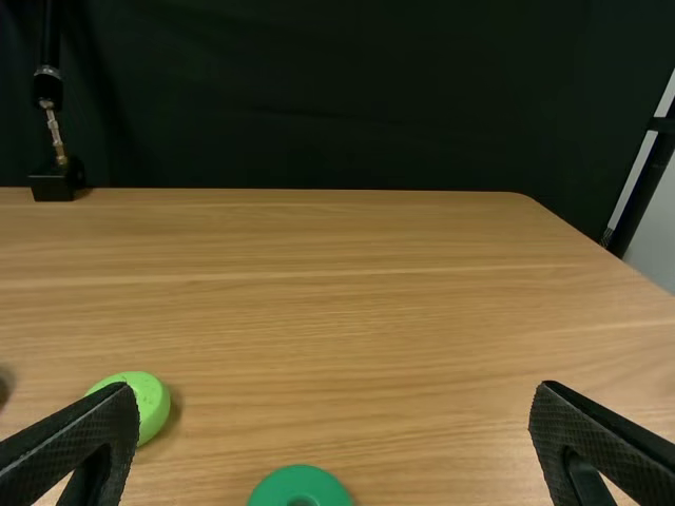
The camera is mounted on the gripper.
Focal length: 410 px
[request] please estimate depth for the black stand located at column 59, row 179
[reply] 20 inches
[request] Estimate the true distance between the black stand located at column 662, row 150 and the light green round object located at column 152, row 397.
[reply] 35 inches
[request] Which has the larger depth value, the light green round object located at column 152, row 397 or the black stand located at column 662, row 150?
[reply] The black stand
